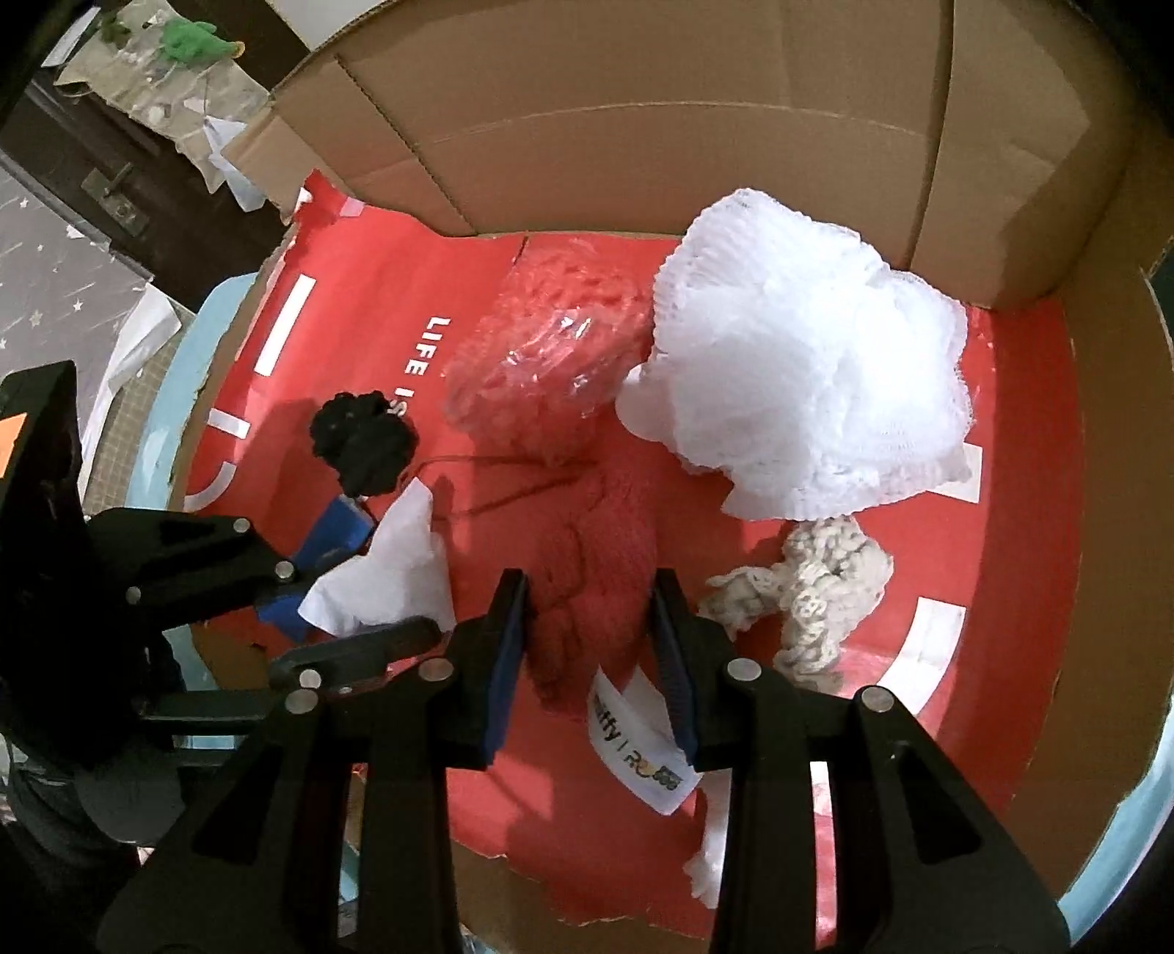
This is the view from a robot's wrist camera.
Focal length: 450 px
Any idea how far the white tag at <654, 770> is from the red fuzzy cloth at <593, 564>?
around 4.9cm
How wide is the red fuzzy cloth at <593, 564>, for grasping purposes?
around 2.9cm
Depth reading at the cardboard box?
around 12.0cm
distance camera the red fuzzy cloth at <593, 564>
around 10.3cm
